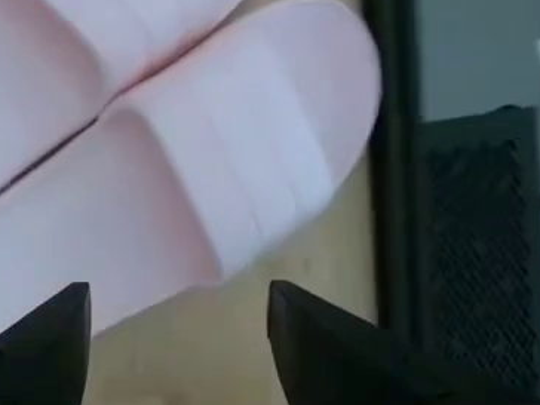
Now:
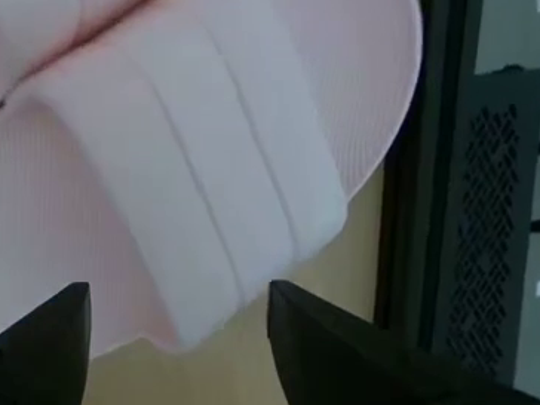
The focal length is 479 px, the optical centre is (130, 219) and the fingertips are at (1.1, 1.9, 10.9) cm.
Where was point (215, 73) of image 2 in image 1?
[239, 95]
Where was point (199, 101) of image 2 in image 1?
[229, 112]
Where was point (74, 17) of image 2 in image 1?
[145, 58]
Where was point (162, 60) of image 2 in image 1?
[203, 84]
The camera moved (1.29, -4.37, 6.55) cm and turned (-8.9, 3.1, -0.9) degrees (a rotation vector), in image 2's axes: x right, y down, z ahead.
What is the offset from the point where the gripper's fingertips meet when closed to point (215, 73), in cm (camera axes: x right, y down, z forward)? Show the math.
In image 1: (239, 95)
Lens distortion: small
With the camera's turn undone = (239, 95) rotated by (8.9, -3.1, 0.9) degrees = (220, 15)
Disparity in y = 15 − 73 = -58 px
Pixels from centre = 15 − 219 = -204 px
Depth = (focal length × move down − pixels from centre × move ahead) ÷ disparity = (479 × (-4.37) − (-204) × 6.55) ÷ (-58) = (-2093.23 − (-1336.2)) ÷ (-58) = -757.03 ÷ (-58) = 13.1 cm
Right of the camera = (x − centre x) × depth ÷ focal length = (215 − 130) × 13.1 ÷ 479 = 2.3 cm
Down from the camera = (y − centre y) × depth ÷ focal length = (73 − 219) × 13.1 ÷ 479 = -4.0 cm
From the fingertips = (right, down, depth) − fingertips = (2.3, -4.0, 13.1) − (1.1, 1.9, 10.9) = (1.2, -5.9, 2.2) cm
Between the fingers? no
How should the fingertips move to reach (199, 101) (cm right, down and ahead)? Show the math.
In image 1: (229, 112)
Lens distortion: small
With the camera's turn undone = (229, 112) rotated by (8.9, -3.1, 0.9) degrees = (209, 33)
Disparity in y = 33 − 101 = -68 px
Pixels from centre = 33 − 219 = -186 px
Depth = (focal length × move down − pixels from centre × move ahead) ÷ disparity = (479 × (-4.37) − (-186) × 6.55) ÷ (-68) = (-2093.23 − (-1218.3)) ÷ (-68) = -874.93 ÷ (-68) = 12.9 cm
Right of the camera = (x − centre x) × depth ÷ focal length = (199 − 130) × 12.9 ÷ 479 = 1.9 cm
Down from the camera = (y − centre y) × depth ÷ focal length = (101 − 219) × 12.9 ÷ 479 = -3.2 cm
From the fingertips = (right, down, depth) − fingertips = (1.9, -3.2, 12.9) − (1.1, 1.9, 10.9) = (0.8, -5.1, 2.0) cm
Between the fingers? no
